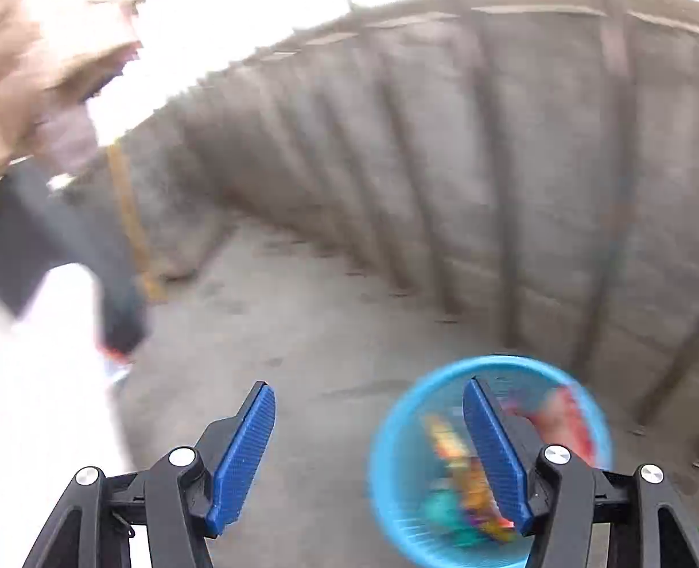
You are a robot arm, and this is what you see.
### Find which of point (177, 333) and point (550, 92) lies farther from the camera.
Point (177, 333), I'd say.

### depth of point (567, 305)
I need it in cm.
Roughly 57.3 cm from the viewpoint.

### What distance is point (253, 162) from the camera at, in cm?
About 105.2 cm from the camera.

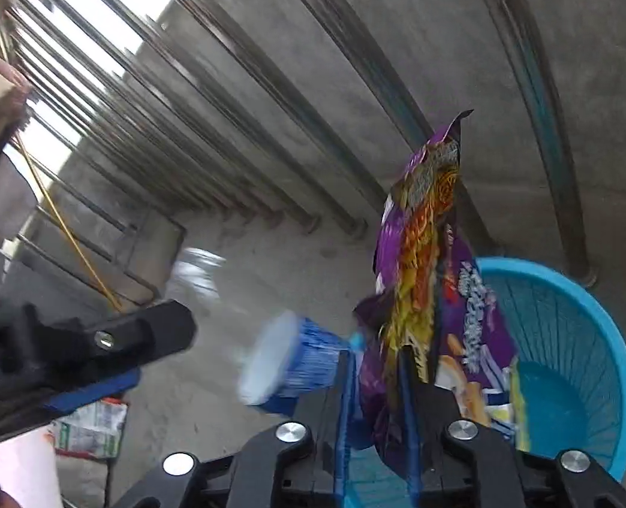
### Find which of point (358, 298) and point (199, 221) lies farther from the camera.
Point (199, 221), I'd say.

### depth of point (172, 329)
I need it in cm.
Roughly 12.8 cm from the viewpoint.

### What distance is point (381, 200) from the camera at, in cm?
About 54.9 cm from the camera.

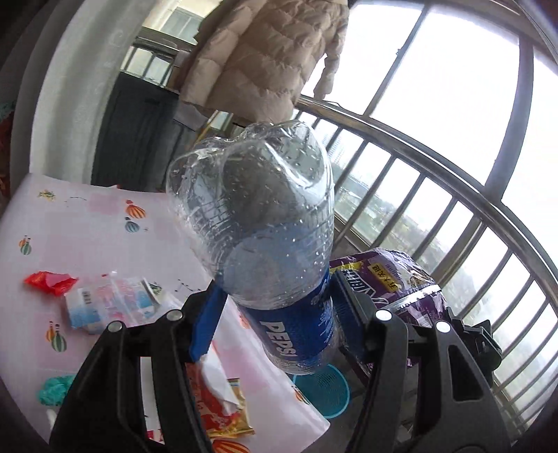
### Find which of point (302, 306) and point (342, 376) lies farther from the camera.
Point (342, 376), I'd say.

### depth of point (128, 235)
I need it in cm.
Roughly 38.5 cm from the viewpoint.

### What distance is point (223, 275) from the camera at, in cm?
About 7.9 cm from the camera.

